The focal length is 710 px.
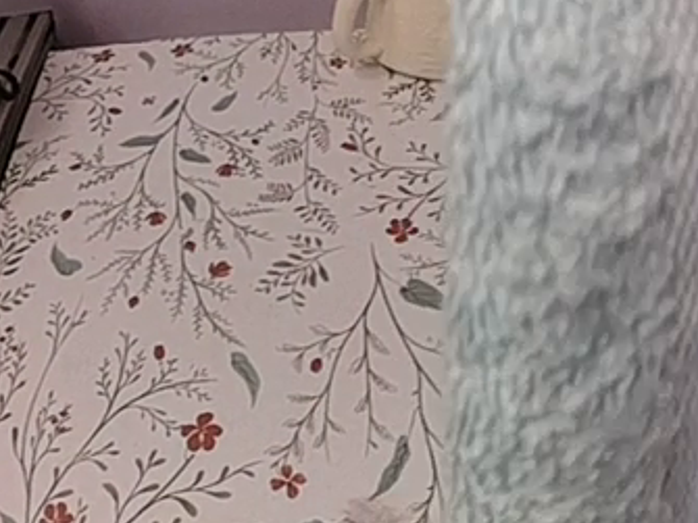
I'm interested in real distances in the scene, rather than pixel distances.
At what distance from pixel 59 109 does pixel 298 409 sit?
0.297 metres

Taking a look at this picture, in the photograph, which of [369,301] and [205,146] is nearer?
[369,301]

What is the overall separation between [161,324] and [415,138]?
210 millimetres

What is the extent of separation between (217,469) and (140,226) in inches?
6.34

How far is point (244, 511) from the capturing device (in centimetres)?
28.6

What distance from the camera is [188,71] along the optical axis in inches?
20.03

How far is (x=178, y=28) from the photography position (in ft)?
2.002

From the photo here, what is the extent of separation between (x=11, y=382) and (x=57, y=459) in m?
0.052

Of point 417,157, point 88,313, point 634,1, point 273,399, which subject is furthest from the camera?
point 417,157

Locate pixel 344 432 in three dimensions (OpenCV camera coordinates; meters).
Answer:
(-0.002, 0.077, 0.315)

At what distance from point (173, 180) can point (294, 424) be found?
18.5 centimetres

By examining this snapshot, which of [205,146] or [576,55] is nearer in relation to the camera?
[576,55]

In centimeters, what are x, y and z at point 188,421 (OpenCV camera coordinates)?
(-7.4, 7.3, 31.6)

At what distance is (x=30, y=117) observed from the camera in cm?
46.8

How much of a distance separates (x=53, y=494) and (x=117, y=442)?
3.9cm

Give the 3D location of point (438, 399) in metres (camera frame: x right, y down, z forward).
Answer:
(0.042, 0.065, 0.330)

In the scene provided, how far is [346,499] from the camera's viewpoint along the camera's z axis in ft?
0.960

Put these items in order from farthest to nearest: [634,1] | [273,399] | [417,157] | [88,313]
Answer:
[417,157]
[88,313]
[273,399]
[634,1]

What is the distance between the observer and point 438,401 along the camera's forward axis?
1.078 feet

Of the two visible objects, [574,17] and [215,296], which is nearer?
[574,17]

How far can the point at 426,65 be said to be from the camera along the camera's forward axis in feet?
1.635

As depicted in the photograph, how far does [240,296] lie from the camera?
367 mm

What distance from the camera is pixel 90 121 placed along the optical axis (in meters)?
0.466
